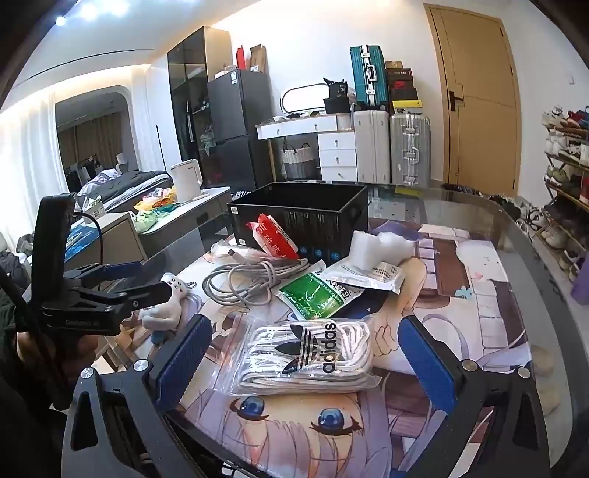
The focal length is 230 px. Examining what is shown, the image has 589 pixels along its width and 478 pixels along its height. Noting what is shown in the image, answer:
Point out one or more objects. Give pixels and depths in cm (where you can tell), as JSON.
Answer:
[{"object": "green packet", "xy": [313, 298], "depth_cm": 21.3}, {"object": "silver pouch", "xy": [364, 276], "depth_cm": 22.4}, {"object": "plush", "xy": [166, 305]}]

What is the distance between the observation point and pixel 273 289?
9.72 inches

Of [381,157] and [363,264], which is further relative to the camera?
[381,157]

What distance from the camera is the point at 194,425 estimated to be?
0.378 feet

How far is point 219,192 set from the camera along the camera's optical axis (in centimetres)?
113.0

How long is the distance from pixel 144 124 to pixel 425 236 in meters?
4.070

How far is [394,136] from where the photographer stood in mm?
1547

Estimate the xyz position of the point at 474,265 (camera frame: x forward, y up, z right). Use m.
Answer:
(0.237, -0.013, 0.223)

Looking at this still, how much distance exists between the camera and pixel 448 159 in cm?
178.5

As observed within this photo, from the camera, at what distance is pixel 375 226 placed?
0.359m

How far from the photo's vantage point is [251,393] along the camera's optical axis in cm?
13.9

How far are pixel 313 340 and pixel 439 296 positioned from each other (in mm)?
145

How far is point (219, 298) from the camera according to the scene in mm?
228

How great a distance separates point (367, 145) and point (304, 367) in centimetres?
192.0

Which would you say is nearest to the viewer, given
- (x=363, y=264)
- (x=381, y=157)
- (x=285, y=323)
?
(x=285, y=323)

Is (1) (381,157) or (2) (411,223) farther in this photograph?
(1) (381,157)

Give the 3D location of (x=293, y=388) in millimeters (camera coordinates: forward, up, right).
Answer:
(137, -92, -7)

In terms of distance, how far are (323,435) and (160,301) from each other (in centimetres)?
16.8
